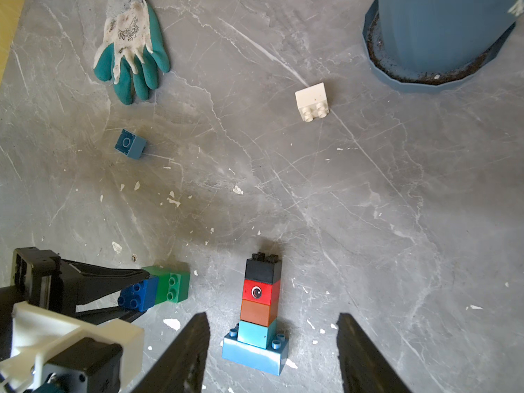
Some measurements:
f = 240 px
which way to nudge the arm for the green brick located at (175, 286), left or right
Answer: left
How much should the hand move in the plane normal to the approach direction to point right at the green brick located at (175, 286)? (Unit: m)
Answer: 0.113 metres to the left; 0.133 metres down
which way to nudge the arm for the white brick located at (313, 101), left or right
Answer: right
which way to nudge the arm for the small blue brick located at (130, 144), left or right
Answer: left
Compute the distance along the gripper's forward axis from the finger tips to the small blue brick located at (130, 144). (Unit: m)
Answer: ~0.276 metres
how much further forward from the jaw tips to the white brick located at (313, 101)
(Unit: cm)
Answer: ~21.0 centimetres
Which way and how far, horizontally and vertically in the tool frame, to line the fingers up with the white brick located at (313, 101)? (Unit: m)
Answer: 0.047 metres to the right; 0.055 metres up
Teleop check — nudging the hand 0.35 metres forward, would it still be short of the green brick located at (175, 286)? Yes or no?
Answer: no
